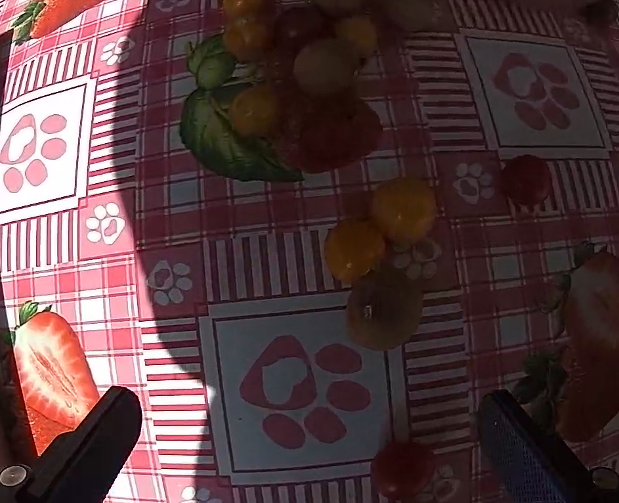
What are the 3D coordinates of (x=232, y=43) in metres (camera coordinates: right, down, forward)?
(-0.033, -0.090, 0.156)

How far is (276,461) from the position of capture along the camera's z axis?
0.142 m

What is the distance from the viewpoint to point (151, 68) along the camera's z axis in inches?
6.76

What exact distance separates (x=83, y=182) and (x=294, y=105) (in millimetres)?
101

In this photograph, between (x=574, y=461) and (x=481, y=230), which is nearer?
(x=574, y=461)

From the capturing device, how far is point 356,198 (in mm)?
159

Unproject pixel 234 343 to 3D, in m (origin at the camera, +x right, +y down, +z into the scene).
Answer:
(-0.029, 0.035, 0.150)

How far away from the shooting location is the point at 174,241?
0.157m

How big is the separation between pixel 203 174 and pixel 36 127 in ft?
0.339

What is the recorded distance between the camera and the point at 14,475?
0.188 feet

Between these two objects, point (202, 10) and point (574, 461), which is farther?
point (202, 10)

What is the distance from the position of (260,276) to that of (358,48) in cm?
10.4

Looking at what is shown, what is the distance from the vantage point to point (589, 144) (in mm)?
161

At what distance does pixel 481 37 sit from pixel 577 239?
10.9cm

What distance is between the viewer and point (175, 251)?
0.157 meters

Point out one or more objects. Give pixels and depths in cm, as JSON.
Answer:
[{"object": "red tomato", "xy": [402, 469], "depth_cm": 12.6}, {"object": "kiwi", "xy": [383, 308], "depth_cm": 13.0}]

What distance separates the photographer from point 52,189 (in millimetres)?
163
